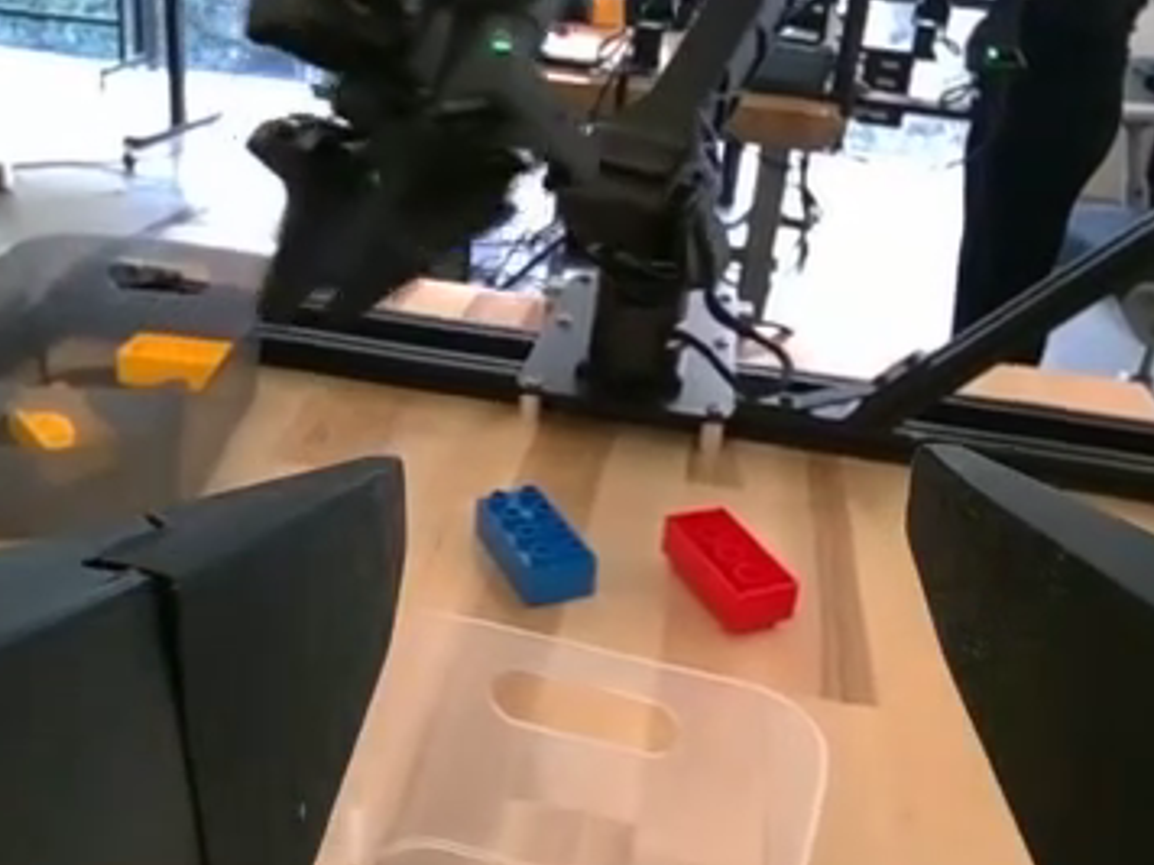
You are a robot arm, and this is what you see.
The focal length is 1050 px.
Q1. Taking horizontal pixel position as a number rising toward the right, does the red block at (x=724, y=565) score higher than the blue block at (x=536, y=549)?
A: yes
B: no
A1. A

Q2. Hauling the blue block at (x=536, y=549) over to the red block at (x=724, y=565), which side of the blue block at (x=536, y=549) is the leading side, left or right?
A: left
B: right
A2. B

